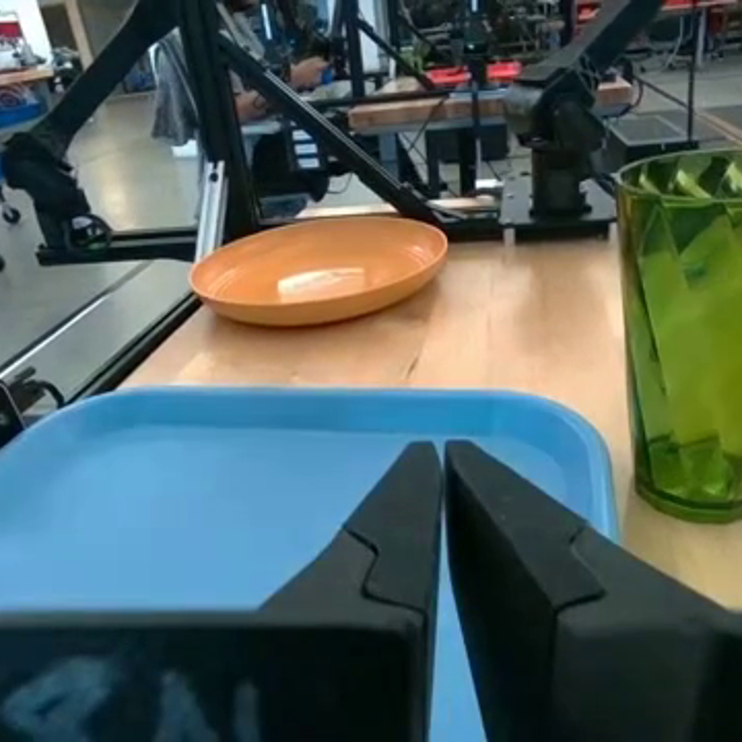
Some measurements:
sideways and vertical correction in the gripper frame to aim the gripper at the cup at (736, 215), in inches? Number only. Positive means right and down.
+4.8, -0.9
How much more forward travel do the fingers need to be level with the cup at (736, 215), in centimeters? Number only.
15.7
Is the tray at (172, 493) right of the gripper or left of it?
left
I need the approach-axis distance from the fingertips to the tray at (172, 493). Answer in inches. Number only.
9.4
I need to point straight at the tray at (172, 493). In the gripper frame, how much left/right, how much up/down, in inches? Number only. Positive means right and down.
-5.1, +5.7
